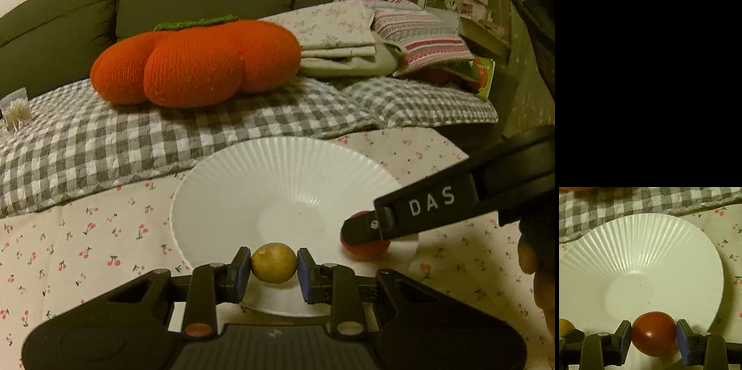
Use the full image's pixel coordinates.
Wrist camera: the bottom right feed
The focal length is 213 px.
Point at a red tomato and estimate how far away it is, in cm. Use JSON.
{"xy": [653, 333], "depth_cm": 13.3}
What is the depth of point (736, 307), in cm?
20.8
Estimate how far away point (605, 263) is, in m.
0.273
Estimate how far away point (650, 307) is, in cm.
23.2
